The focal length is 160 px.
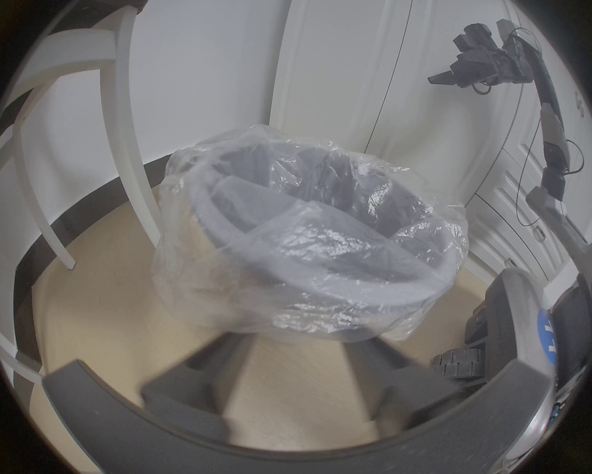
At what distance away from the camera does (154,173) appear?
0.433 meters

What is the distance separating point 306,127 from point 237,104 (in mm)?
382

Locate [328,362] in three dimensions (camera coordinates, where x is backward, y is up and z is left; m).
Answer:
(-0.223, -0.210, -0.055)

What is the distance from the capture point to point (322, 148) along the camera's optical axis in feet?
0.678

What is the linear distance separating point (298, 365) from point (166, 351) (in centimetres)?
21.6

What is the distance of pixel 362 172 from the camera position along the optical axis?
0.201 meters

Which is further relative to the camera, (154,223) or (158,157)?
(158,157)

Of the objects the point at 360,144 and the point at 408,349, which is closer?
the point at 408,349

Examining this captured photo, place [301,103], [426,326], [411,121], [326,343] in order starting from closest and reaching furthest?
[326,343] → [426,326] → [411,121] → [301,103]

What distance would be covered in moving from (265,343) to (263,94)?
3.391 feet

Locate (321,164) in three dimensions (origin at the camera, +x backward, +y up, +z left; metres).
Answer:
(-0.214, 0.104, -0.037)

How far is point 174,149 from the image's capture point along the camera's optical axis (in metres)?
0.460

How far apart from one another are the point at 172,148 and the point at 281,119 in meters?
0.432

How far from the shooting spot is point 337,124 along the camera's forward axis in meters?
0.458

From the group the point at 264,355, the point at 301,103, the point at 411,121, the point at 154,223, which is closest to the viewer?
the point at 154,223

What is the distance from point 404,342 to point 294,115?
0.756 m

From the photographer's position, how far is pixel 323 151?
0.208 metres

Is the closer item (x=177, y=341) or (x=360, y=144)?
(x=177, y=341)

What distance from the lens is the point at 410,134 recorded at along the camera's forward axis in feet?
1.199

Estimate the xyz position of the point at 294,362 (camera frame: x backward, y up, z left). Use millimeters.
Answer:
(-216, -201, 1)

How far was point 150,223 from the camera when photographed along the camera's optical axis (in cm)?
17.8

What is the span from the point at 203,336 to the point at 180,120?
0.675 meters

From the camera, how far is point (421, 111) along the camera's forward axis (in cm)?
30.8
